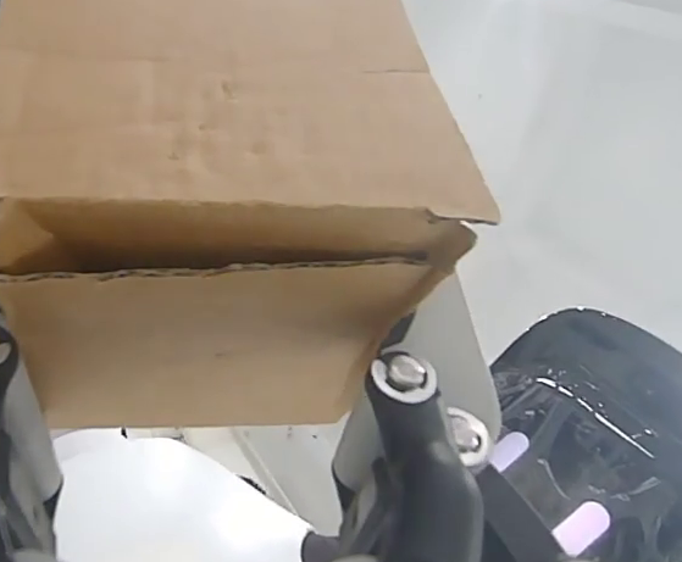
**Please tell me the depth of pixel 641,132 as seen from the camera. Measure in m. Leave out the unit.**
4.60

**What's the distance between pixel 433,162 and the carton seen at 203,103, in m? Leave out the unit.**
0.04

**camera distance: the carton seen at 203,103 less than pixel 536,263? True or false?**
true

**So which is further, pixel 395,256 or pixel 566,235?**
pixel 566,235

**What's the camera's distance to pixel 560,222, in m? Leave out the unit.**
5.05

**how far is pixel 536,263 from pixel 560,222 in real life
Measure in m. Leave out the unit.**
0.38

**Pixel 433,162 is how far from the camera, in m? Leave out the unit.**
0.09

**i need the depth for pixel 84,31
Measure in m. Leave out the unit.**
0.09

